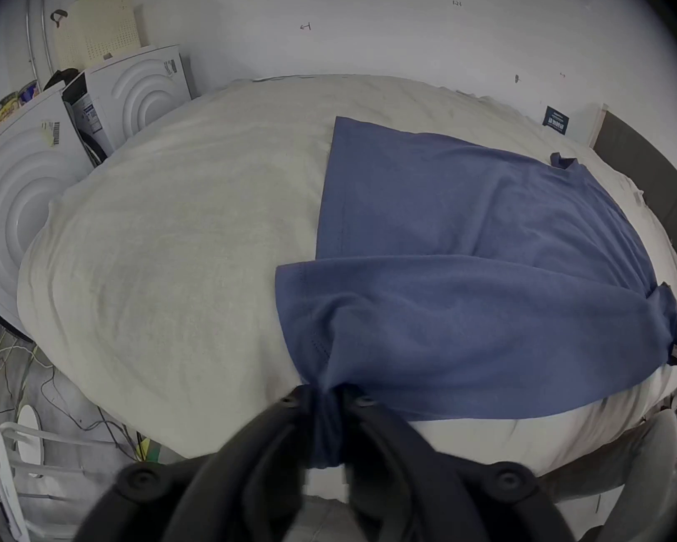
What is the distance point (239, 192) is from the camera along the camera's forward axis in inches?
8.60

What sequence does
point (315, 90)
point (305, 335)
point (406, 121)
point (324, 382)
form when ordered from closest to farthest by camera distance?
1. point (324, 382)
2. point (305, 335)
3. point (406, 121)
4. point (315, 90)

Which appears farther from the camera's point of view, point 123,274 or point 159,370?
point 123,274

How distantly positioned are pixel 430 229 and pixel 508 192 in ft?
0.44

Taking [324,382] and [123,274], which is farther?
[123,274]

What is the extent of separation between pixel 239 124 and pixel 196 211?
0.25m

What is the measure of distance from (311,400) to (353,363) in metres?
0.03

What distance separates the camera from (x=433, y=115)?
15.72 inches

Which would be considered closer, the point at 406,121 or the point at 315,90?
the point at 406,121

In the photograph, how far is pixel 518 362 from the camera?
0.402 feet

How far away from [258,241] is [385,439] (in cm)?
16.2

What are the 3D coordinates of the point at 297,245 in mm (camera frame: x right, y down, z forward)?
(-31, -20, 177)

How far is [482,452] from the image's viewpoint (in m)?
0.10

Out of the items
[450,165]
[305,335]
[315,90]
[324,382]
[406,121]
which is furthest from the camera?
[315,90]

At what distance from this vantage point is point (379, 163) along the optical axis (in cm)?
23.8

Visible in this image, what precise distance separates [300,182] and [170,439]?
24.0 cm

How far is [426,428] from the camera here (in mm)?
112

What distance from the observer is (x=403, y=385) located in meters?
0.12

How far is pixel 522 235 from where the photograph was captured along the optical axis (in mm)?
182

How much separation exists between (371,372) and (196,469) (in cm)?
9.3

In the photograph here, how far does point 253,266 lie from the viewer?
16.6 centimetres

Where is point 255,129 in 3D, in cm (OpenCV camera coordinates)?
(-12.8, -23.1, 32.4)

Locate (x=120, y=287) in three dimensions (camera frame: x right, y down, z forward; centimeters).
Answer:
(-19.9, 1.2, 15.5)
